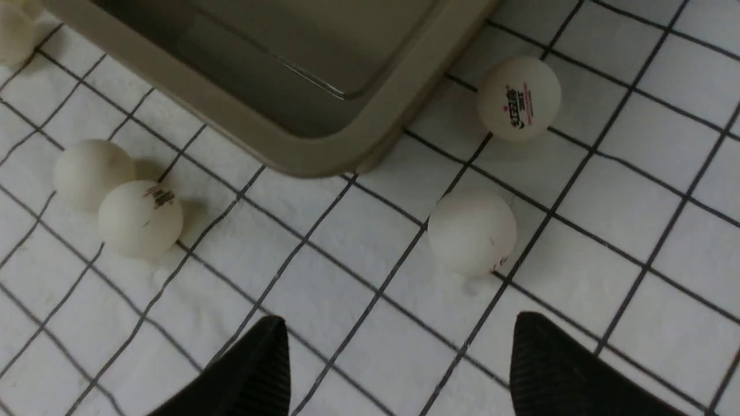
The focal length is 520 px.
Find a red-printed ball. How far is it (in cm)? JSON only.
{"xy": [520, 98], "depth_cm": 25.2}
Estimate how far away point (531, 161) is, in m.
0.280
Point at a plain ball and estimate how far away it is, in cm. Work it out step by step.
Pixel: (473, 231)
Opposite edges: (445, 194), (498, 267)
Size in the image = √((498 − 445)² + (267 − 194)²) = 90 px
True size ≈ 4.3 cm
Distance = focal length × true size / size in the image = 520 × 4.3 / 90 = 24.8 cm
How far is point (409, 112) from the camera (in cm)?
20.3
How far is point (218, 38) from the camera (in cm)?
33.4
